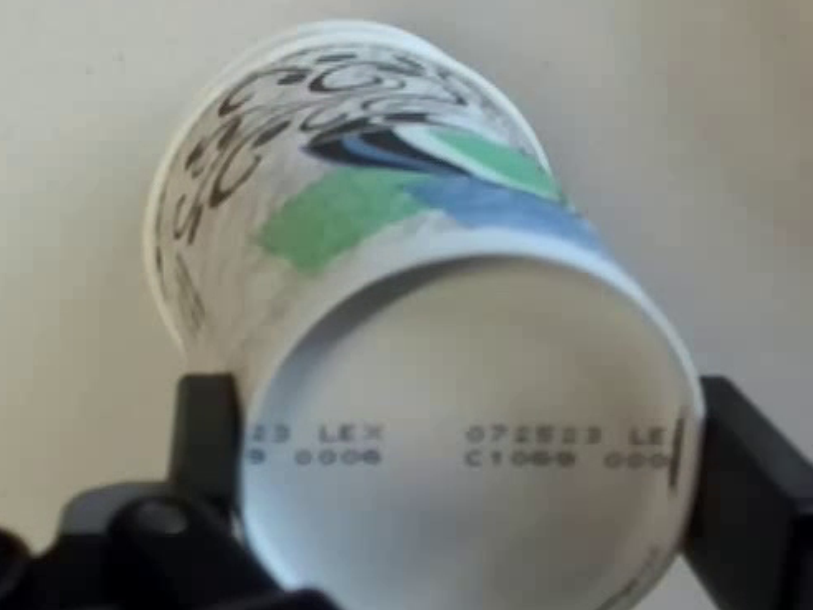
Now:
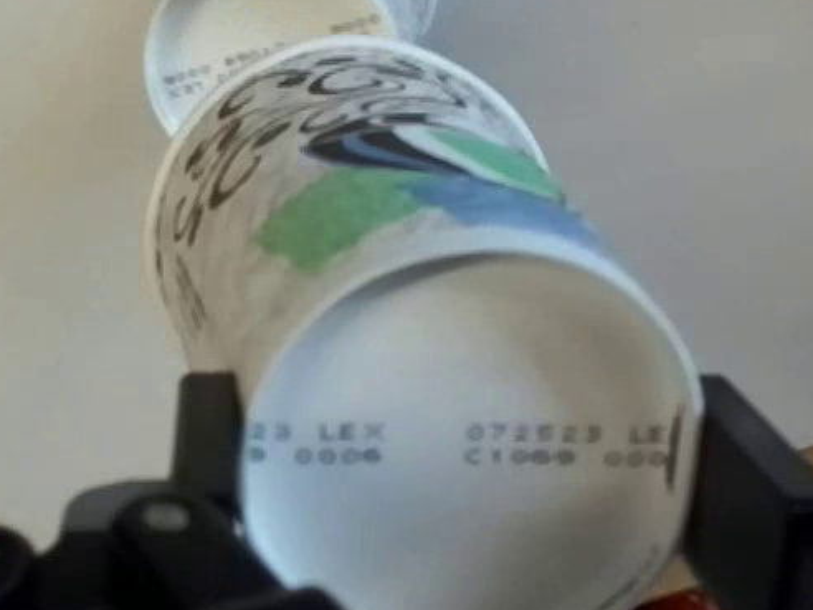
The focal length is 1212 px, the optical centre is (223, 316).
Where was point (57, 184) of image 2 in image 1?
out of view
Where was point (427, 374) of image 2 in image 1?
moved
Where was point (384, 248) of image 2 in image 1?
moved
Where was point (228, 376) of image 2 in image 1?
on the gripper
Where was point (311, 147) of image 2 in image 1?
moved
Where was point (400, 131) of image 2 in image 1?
moved
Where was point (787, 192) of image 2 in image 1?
out of view
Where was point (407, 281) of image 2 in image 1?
moved
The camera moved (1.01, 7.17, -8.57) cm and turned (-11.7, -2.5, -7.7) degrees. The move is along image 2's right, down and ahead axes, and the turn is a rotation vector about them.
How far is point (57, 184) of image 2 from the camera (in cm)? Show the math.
Match in image 1: out of view, so can't triangulate
Depth ≈ 43.3 cm
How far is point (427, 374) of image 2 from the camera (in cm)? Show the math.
Match in image 1: it moved, so can't triangulate
Depth ≈ 15.6 cm
